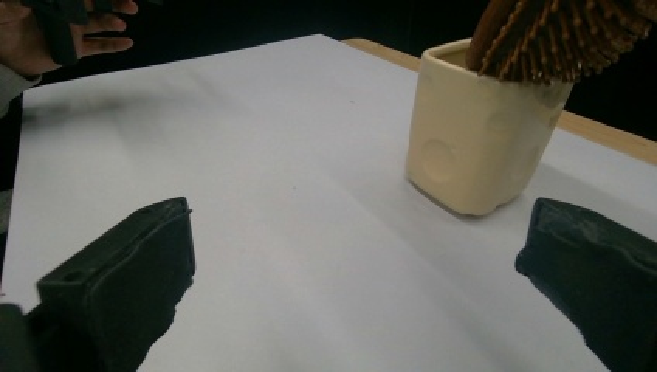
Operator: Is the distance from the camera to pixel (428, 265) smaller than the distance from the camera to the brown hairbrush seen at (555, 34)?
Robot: nope
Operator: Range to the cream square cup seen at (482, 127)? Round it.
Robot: around 21 centimetres
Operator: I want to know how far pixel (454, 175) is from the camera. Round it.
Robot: around 24 centimetres
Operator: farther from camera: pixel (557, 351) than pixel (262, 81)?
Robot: nope
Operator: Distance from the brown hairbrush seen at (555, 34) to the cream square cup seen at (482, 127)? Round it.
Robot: around 6 centimetres
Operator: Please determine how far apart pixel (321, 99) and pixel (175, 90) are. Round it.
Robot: around 21 centimetres
